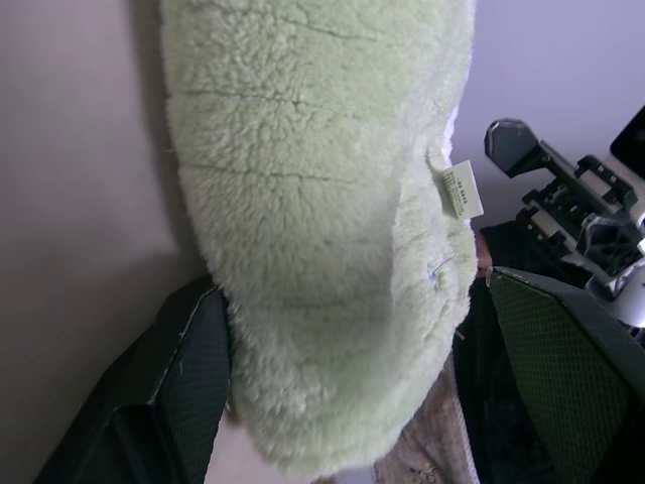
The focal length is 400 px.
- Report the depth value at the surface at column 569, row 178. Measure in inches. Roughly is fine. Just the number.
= 9
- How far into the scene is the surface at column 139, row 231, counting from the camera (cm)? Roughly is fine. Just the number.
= 8
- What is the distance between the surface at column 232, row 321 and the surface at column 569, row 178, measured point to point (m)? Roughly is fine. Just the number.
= 0.22
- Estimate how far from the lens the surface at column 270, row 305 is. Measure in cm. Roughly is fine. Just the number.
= 8
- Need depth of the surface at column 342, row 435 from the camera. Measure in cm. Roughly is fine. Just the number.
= 9
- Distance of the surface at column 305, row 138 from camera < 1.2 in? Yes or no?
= no
